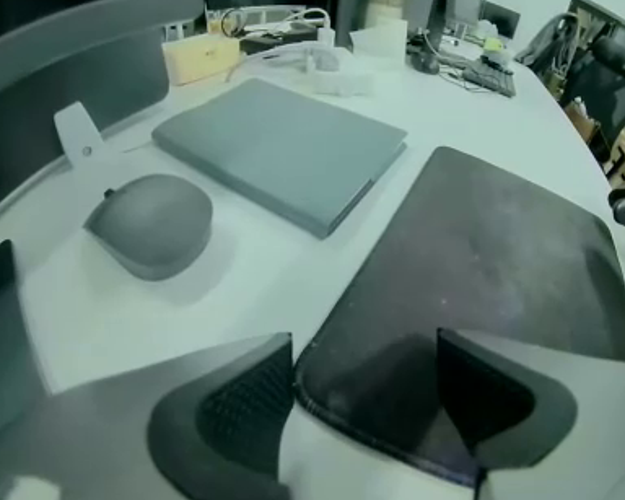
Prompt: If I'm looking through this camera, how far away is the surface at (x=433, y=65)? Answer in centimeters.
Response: 39.4

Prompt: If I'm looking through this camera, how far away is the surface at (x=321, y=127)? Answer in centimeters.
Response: 21.0

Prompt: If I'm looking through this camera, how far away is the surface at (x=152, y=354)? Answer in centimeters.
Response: 11.4

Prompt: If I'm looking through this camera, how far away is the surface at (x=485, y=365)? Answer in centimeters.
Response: 7.0

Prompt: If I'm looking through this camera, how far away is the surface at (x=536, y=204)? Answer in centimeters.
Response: 16.2

